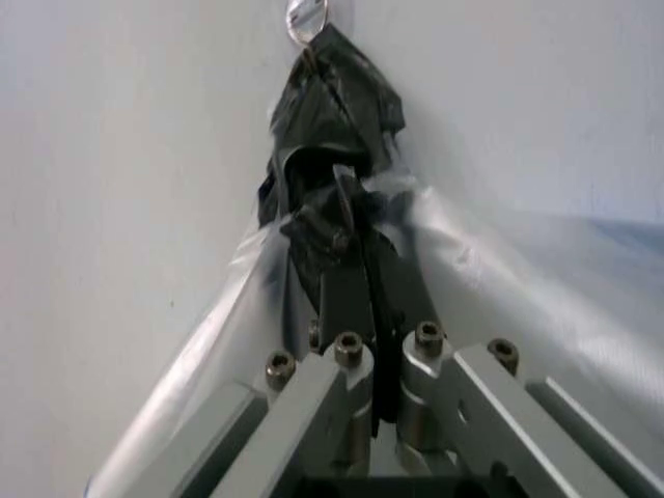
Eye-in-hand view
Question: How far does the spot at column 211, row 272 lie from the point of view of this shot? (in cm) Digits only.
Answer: 20.7

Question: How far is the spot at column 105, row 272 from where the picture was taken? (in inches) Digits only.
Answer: 9.6

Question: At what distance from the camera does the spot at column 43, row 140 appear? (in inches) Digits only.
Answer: 10.4

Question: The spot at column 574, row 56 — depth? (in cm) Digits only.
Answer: 13.6

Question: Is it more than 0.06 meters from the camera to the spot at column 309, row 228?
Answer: Yes

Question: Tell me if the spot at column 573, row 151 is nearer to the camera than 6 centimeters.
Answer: No

